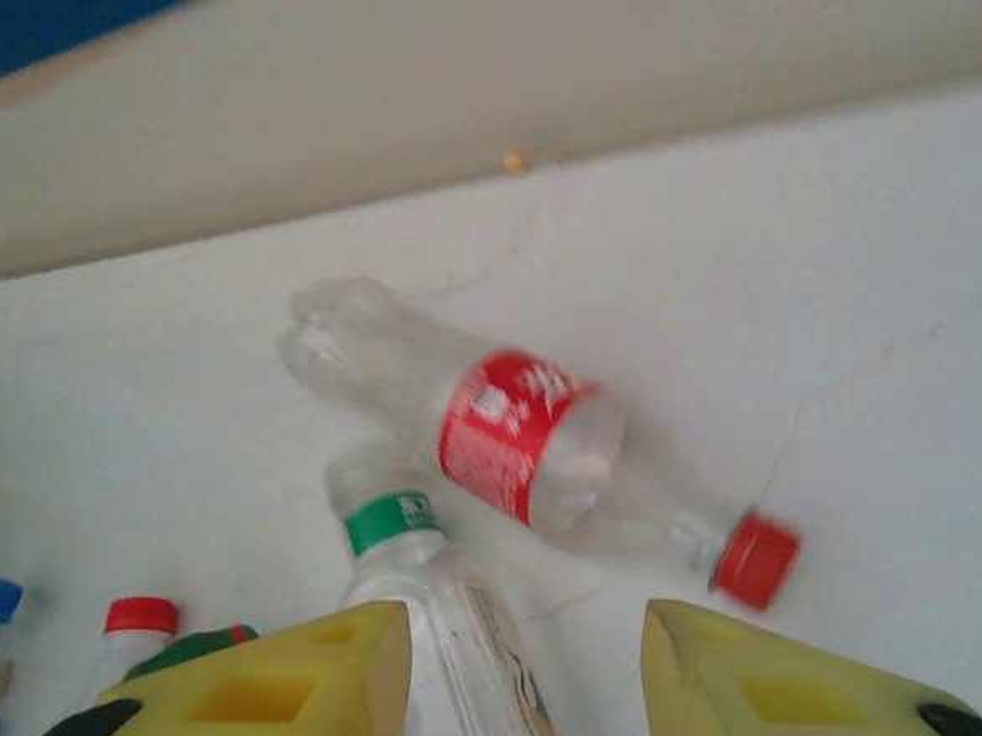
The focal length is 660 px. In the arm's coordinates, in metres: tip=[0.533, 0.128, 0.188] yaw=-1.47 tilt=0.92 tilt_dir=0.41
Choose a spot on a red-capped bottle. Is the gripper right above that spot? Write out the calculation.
Red-capped bottle: at (513, 442)
Going straight down, the gripper lands at: (695, 658)
Offset right in the picture ≈ -0.048 m
Offset up in the picture ≈ 0.070 m
Picture right, in the arm's axes = (cos(yaw), sin(yaw)) = (cos(-1.47), sin(-1.47)) = (0.101, -0.995)
Picture up, in the arm's axes = (-sin(yaw), cos(yaw)) = (0.995, 0.101)
Move = offset right × picture right + offset up × picture up = -0.048 × (0.101, -0.995) + 0.070 × (0.995, 0.101) = (0.065, 0.055) m
Goal = tip + move = (0.533, 0.128) + (0.065, 0.055) = (0.598, 0.183) m
Length of the move = √(0.065² + 0.055²) = 0.085 m
Lined up (within 0.02 m)? 0.085 ≥ 0.02, so no
